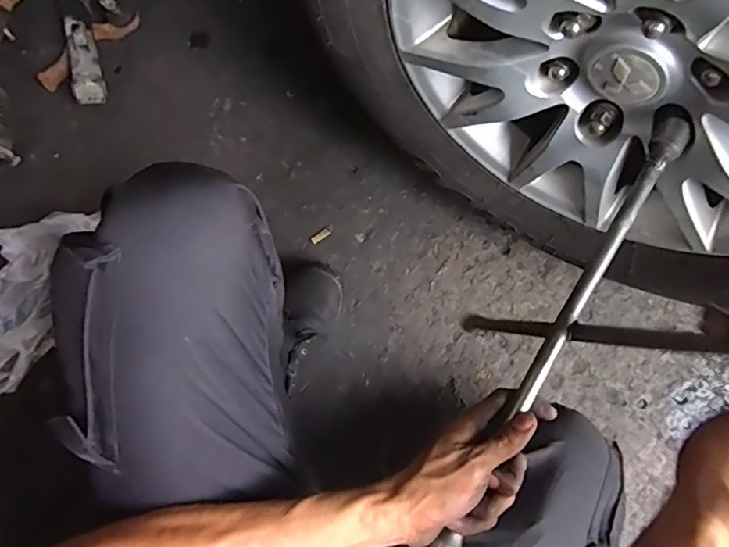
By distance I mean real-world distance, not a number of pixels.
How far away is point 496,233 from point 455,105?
301mm

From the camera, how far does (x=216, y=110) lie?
35.81 inches

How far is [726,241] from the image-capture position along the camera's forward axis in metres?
0.55

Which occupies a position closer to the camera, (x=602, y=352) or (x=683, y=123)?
(x=683, y=123)

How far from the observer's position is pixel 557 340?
1.444 feet

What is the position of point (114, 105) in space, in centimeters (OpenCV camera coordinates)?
(-43.7, -29.5, 91.5)

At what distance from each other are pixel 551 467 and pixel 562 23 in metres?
0.45

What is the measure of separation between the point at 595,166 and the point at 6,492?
2.918 feet

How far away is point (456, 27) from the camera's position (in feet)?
1.85

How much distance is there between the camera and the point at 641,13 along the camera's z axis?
402 mm

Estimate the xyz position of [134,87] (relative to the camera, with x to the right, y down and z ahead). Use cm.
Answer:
(-40.6, -33.0, 92.5)

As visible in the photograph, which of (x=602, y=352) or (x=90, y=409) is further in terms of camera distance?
(x=602, y=352)

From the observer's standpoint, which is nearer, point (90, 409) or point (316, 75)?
point (90, 409)

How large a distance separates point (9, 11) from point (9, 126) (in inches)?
9.05

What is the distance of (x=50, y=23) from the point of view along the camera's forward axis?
912 mm

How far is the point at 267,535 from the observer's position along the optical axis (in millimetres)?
382

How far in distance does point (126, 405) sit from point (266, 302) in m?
0.12

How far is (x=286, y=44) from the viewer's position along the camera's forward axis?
914mm

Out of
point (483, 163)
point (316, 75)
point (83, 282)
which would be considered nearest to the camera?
point (83, 282)

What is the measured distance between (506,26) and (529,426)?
1.129 ft

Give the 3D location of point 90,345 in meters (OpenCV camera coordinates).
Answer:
(-0.190, 0.050, 0.363)

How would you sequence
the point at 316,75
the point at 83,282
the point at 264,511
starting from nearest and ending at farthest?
1. the point at 83,282
2. the point at 264,511
3. the point at 316,75

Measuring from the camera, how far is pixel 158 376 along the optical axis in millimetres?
366
